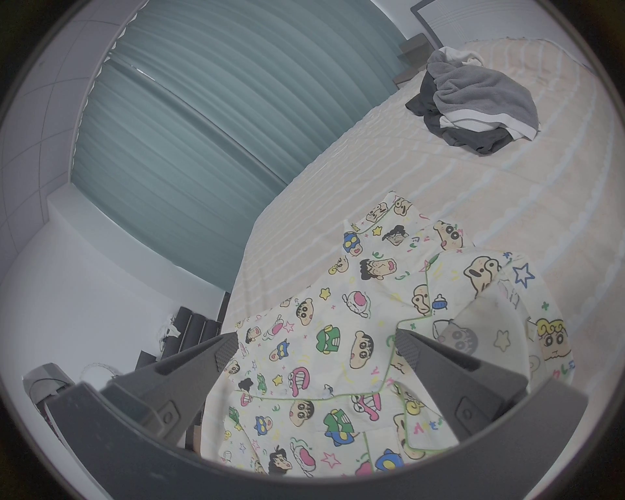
The distance from the camera to the surface at (206, 136) exceeds that to the surface at (456, 269) by 90.2 cm.
By my estimate, the surface at (380, 176) is 39.9 cm from the camera.
The surface at (380, 115) appears at a camera distance of 67.0 cm.
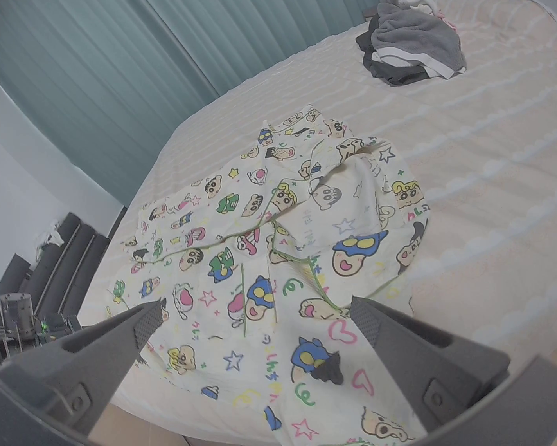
The distance from the camera to the surface at (363, 99) exceeds that to the surface at (328, 357) by 20.8 cm.
By my estimate, the surface at (110, 230) is 176.8 cm from the camera.
The surface at (212, 128) appears at a camera distance of 73.9 cm.
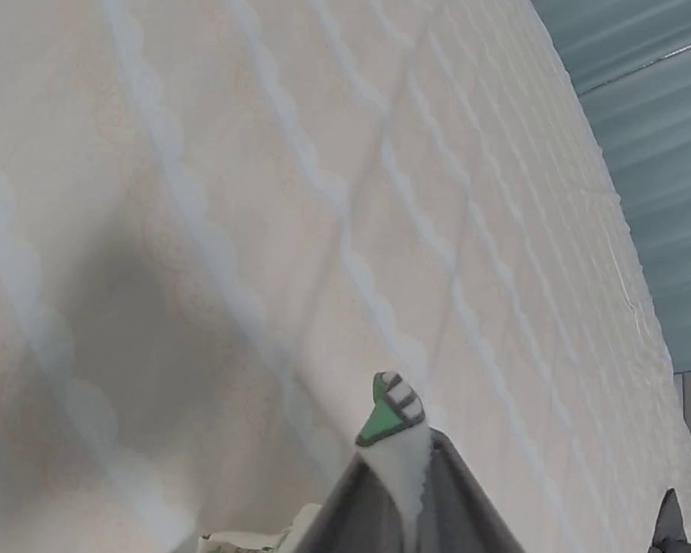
The distance from the camera to the surface at (362, 23) exceeds that to the surface at (269, 47) by 6.3 cm.
By my estimate, the surface at (652, 268) is 110.9 cm from the camera.
The surface at (342, 170) appears at a camera distance of 23.2 cm.
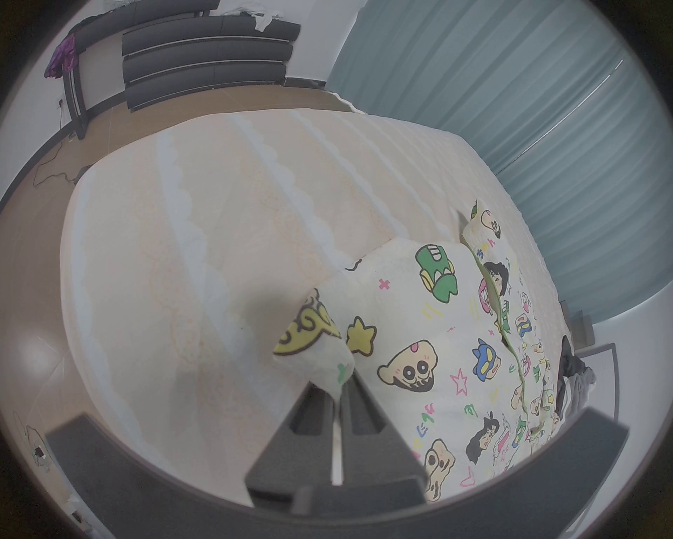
By my estimate, the surface at (256, 162) is 12.6 cm from the camera.
The surface at (289, 269) appears at a camera distance of 10.4 cm.
